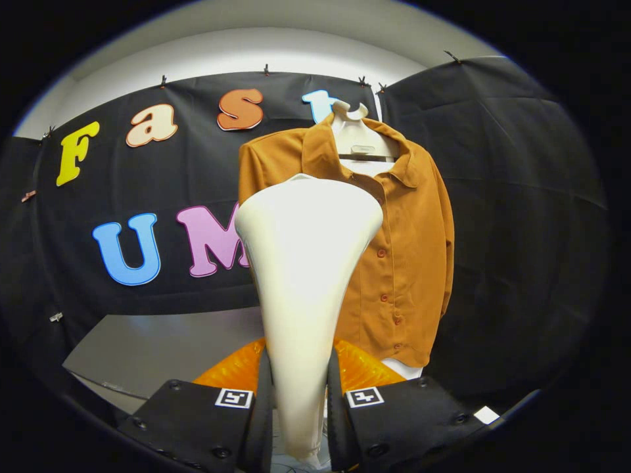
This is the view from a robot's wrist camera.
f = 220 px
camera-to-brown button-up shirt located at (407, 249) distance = 38.0 centimetres.
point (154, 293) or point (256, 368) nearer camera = Point (256, 368).
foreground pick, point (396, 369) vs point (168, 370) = Point (168, 370).
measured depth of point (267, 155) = 31.2 centimetres.
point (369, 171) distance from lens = 35.2 centimetres.
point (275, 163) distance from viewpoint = 31.5 centimetres.
